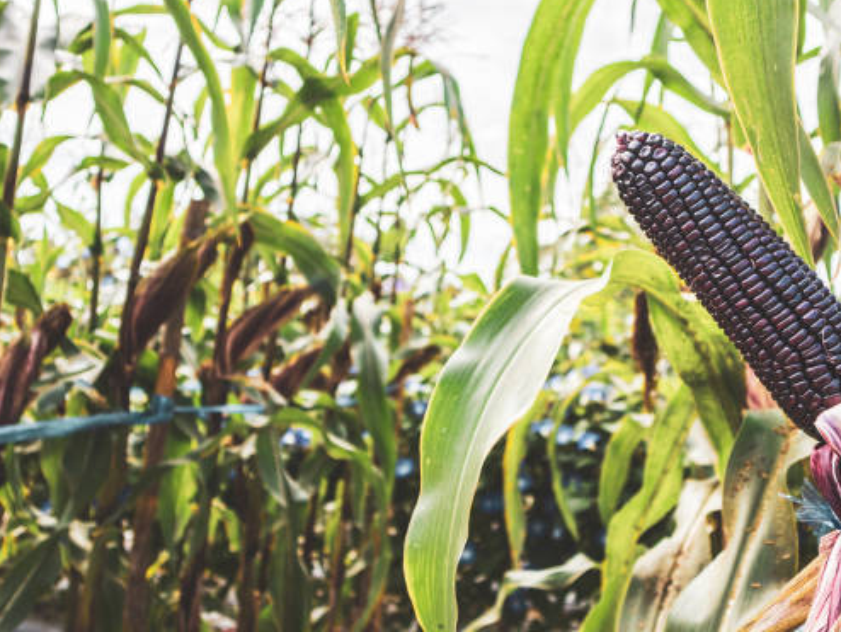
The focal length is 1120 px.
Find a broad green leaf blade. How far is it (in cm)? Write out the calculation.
Pixel: (479, 425)
Edge pixels: (417, 615), (537, 281)
Apparent size = sqrt((537 - 417)^2 + (615 - 281)^2) = 355 px
Real size: about 17.9 cm
Distance = focal length * real size / apparent size = 1120 * 17.9 / 355 = 56.5 cm
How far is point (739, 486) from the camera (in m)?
0.722
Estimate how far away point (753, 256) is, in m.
0.551
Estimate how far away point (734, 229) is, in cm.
55.4
